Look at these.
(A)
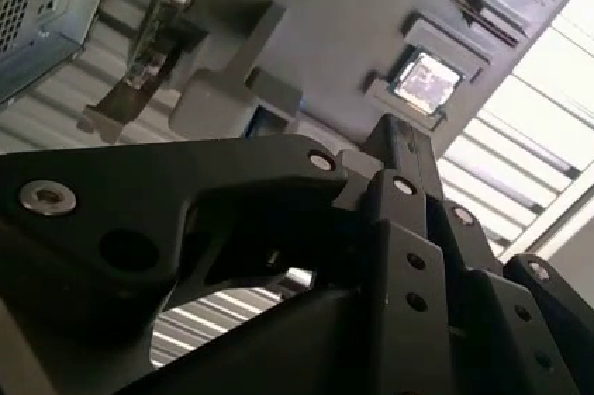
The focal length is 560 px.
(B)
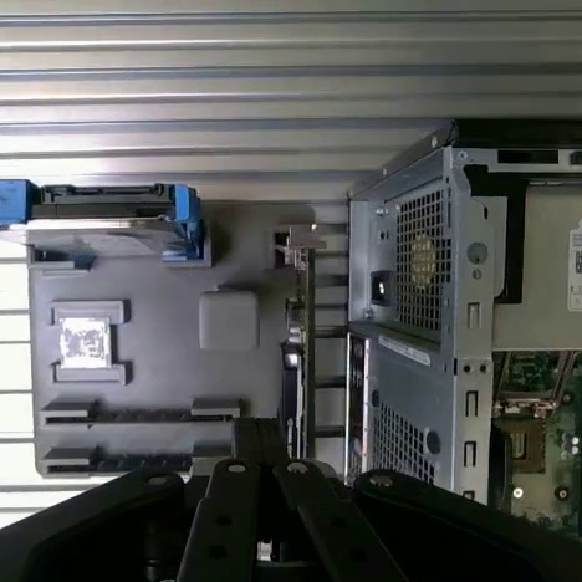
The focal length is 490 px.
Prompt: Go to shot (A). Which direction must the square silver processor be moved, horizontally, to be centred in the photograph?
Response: left

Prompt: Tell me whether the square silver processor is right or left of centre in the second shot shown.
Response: left

